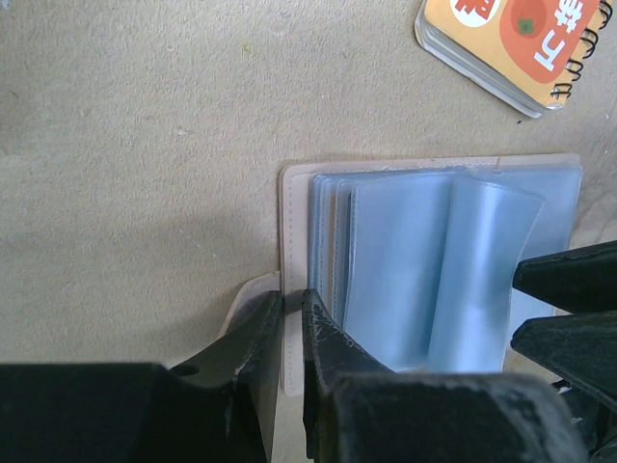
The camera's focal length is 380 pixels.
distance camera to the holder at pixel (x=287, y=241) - 143 mm
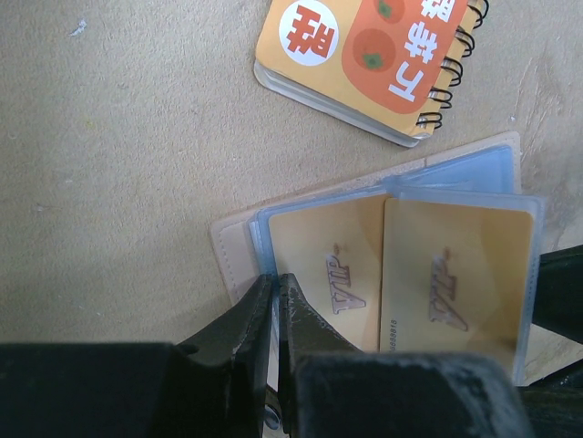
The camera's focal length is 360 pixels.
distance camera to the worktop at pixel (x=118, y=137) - 124 mm
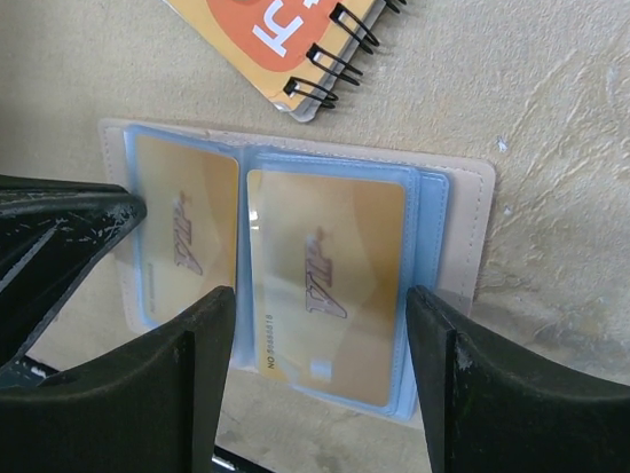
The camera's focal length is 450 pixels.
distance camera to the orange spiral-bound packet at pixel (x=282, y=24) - 133 mm
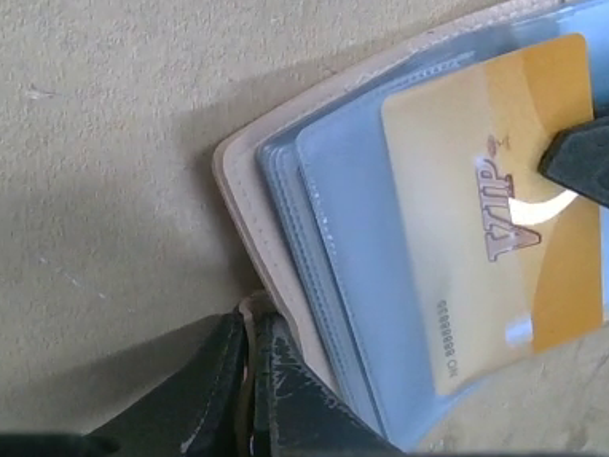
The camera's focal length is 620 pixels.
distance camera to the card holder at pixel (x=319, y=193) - 131 mm
